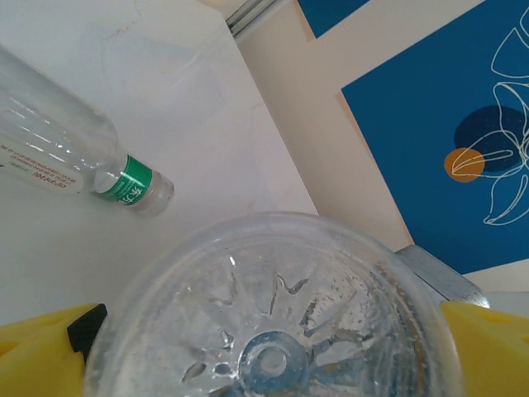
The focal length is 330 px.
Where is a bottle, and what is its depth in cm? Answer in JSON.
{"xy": [59, 145], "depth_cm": 22.7}
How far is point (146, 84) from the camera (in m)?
0.389
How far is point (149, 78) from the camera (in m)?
0.398
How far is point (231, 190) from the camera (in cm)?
44.2
